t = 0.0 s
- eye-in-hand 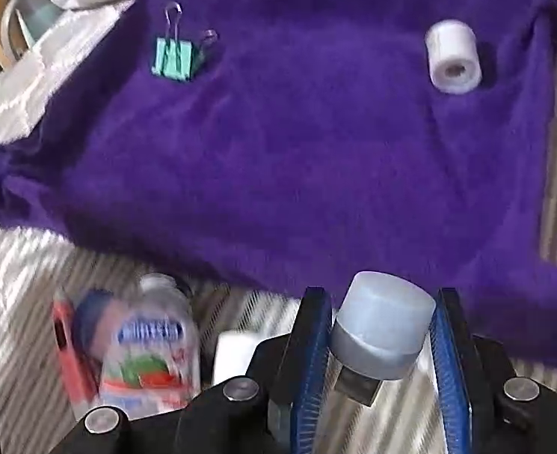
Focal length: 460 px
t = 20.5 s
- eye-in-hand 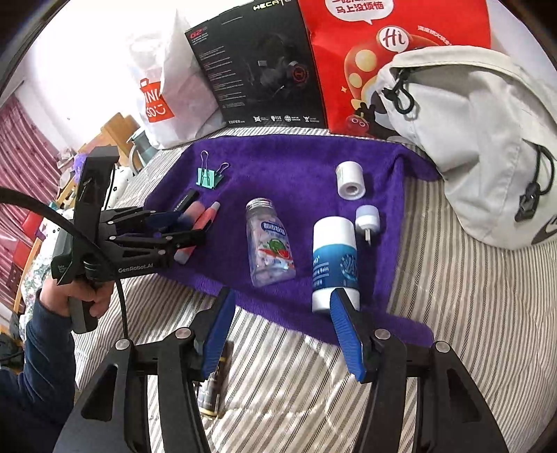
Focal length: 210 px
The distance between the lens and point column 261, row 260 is 16.8 cm.
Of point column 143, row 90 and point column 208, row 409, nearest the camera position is point column 208, row 409.
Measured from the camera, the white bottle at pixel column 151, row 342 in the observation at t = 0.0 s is 17.8 cm away.
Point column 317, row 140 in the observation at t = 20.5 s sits 24.0 cm from the camera.
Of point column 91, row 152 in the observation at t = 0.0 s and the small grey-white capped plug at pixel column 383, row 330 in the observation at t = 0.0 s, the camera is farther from point column 91, row 152 in the observation at t = 0.0 s.
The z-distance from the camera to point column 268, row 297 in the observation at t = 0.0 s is 21.7 cm.
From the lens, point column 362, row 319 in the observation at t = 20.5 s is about 8.4 cm away.
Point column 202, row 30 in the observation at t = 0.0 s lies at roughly 34.4 cm from the camera.
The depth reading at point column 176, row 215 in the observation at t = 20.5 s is 24.9 cm.
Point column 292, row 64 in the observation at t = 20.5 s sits 22.9 cm from the camera.
